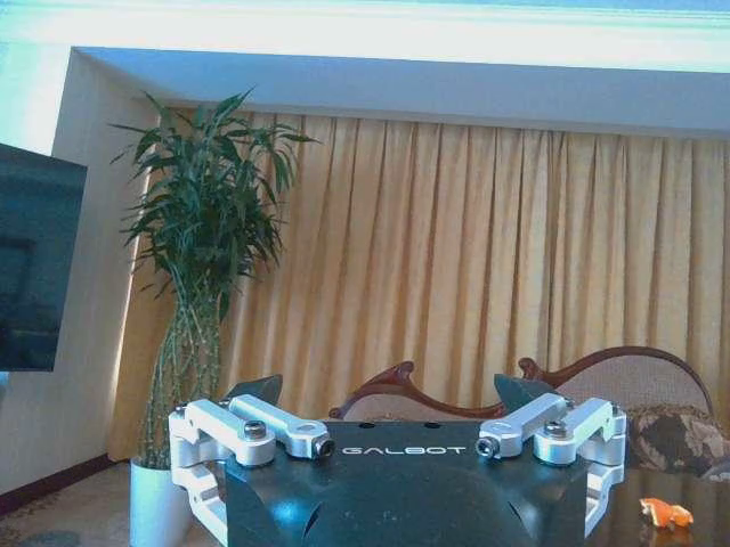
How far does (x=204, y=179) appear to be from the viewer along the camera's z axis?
2.079 m

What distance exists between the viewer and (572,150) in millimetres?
2754

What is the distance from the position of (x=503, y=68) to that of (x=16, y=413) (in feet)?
9.149

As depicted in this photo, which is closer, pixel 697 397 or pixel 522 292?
pixel 697 397

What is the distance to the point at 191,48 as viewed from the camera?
2.162m

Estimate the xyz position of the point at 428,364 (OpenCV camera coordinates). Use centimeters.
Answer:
(36.0, 50.2, 265.2)

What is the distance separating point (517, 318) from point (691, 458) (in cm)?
109.2

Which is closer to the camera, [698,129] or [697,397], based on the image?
[697,397]

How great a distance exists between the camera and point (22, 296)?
190.2 centimetres

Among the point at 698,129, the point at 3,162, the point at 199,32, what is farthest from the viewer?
the point at 698,129

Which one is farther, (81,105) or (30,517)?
(81,105)

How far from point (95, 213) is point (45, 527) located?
5.156ft

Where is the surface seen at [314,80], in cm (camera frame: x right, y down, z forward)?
(-27.8, -104.5, 235.2)

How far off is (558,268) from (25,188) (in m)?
2.719

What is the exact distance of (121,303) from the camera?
9.173 ft

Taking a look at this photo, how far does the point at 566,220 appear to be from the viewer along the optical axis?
269.4 cm

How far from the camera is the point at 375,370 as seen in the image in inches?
104.54

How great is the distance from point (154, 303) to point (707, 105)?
3247mm

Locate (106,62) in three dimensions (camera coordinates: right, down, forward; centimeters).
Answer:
(-137.9, -114.9, 235.7)

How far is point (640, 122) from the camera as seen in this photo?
2.456 meters

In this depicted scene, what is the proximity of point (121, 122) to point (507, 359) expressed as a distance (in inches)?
104.48

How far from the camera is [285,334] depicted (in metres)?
2.761

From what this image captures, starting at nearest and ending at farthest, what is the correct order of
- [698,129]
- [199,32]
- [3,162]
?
[3,162] → [199,32] → [698,129]
